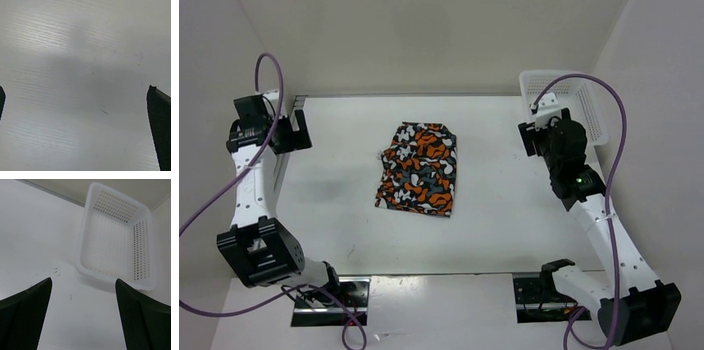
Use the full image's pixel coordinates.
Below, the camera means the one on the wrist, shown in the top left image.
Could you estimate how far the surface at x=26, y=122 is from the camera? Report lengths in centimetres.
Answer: 36.7 cm
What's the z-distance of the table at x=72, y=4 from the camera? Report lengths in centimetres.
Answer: 33.9 cm
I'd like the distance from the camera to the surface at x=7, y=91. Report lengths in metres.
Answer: 0.357 m
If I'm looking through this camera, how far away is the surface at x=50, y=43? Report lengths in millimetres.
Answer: 347 mm
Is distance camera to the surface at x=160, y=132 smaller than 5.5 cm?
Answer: nope
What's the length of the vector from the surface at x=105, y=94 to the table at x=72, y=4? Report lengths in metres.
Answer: 0.138 m
